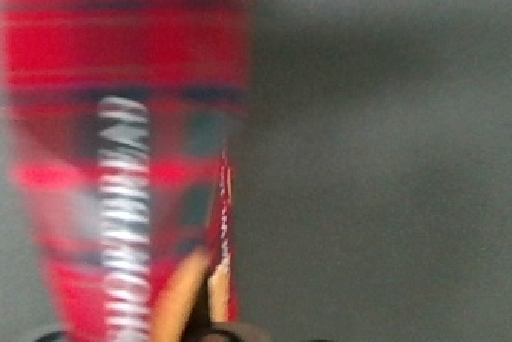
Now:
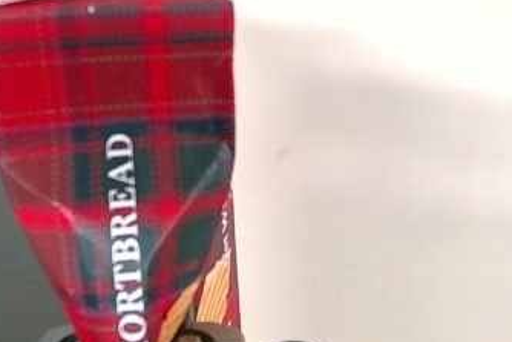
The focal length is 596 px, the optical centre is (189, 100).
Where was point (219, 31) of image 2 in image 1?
moved
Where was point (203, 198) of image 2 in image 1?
moved
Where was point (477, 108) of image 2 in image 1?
out of view
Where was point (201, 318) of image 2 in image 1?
moved
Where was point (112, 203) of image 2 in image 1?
moved
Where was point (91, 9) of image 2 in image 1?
moved
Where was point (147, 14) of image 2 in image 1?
moved
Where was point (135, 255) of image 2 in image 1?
moved
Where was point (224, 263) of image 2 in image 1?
moved
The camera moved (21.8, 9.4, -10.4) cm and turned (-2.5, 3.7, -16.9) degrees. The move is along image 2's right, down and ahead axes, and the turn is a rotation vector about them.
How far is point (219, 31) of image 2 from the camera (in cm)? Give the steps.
In image 1: it moved, so can't triangulate
Depth by eye ≈ 9.8 cm
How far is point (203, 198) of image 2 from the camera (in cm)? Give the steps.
In image 1: it moved, so can't triangulate
Depth by eye ≈ 10.1 cm
